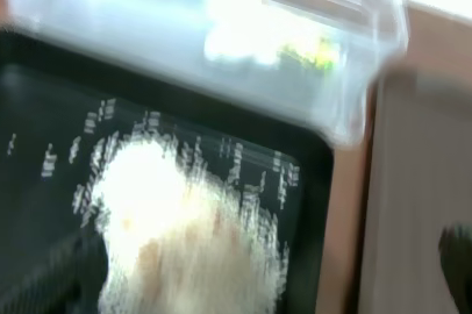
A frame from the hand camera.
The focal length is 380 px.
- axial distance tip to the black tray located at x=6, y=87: 0.188 meters
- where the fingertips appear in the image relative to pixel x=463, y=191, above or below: Below
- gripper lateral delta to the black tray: Left: 0.198 meters
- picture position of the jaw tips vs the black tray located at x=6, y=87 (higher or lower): Lower
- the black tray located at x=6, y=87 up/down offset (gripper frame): Down: 0.034 meters
